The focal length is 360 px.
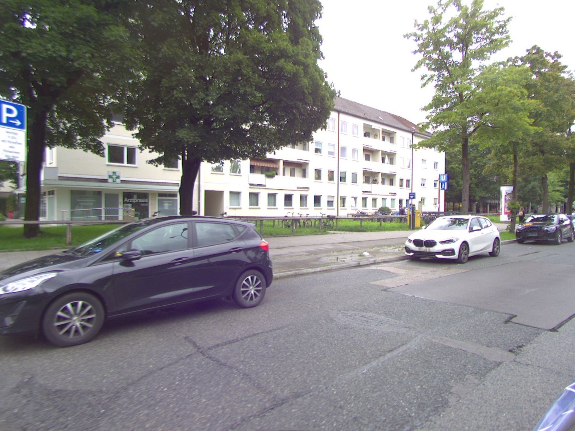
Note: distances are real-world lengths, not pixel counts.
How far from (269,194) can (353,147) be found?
14226mm

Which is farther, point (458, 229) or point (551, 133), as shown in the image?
point (551, 133)

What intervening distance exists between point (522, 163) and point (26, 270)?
98.2 feet

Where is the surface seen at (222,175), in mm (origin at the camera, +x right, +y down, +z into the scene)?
(-5799, -3452, 31789)

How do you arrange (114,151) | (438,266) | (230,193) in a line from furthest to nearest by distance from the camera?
(230,193)
(114,151)
(438,266)

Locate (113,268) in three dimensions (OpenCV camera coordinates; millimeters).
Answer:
(-2150, 627, 4442)

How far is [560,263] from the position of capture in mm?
10148

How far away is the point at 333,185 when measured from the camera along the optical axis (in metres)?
41.6

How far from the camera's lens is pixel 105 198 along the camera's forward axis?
2559 centimetres

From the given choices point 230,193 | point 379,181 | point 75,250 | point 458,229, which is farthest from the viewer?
point 379,181

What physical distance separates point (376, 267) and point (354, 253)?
2.24 m

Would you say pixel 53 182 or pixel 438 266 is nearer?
pixel 438 266

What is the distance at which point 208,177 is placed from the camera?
101ft

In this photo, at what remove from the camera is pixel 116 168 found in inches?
1024

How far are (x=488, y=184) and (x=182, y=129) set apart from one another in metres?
65.3

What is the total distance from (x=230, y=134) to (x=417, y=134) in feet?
152

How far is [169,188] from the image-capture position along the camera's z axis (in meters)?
27.8

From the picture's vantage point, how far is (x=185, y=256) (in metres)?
5.07

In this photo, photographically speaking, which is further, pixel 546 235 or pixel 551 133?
pixel 551 133

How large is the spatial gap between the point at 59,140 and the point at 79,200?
6539mm

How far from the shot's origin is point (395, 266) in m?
9.92

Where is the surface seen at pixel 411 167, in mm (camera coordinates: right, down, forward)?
(18647, -6960, 53162)

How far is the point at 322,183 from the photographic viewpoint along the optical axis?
133 ft
